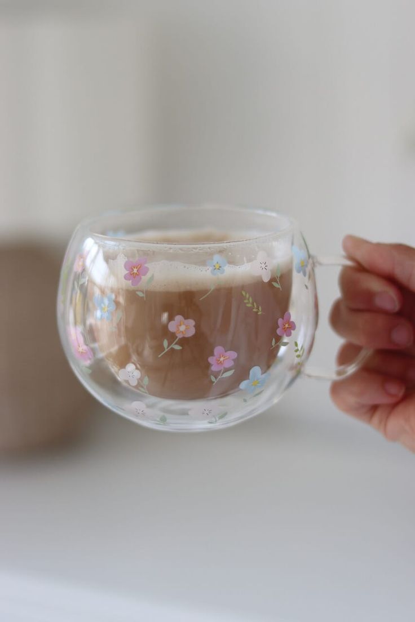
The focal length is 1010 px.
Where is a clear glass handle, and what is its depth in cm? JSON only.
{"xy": [362, 353], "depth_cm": 45.2}
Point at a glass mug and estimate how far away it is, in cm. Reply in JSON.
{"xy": [189, 311], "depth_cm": 35.3}
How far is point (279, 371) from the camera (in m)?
0.382
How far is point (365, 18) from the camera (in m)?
0.516
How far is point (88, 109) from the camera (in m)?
0.589
